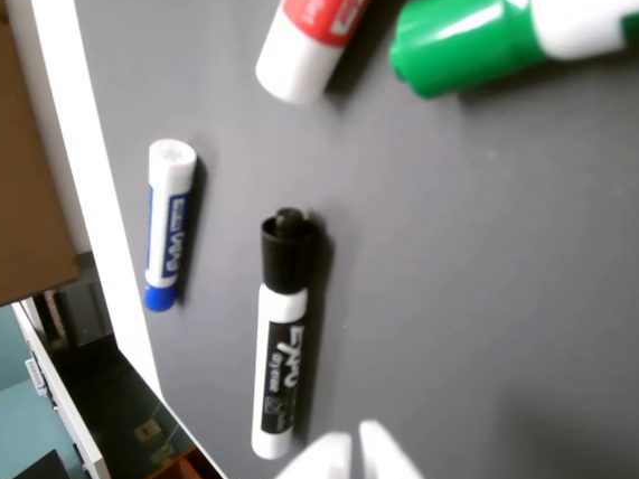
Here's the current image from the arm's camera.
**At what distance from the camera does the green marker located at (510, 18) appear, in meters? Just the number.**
0.059

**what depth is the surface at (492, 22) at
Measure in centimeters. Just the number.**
6.0

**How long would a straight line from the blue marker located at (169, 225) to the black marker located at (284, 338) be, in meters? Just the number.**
0.094

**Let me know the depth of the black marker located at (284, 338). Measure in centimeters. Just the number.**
13.9

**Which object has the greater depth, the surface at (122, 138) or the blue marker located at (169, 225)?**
surface at (122, 138)

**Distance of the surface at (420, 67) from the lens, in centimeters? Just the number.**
7.0

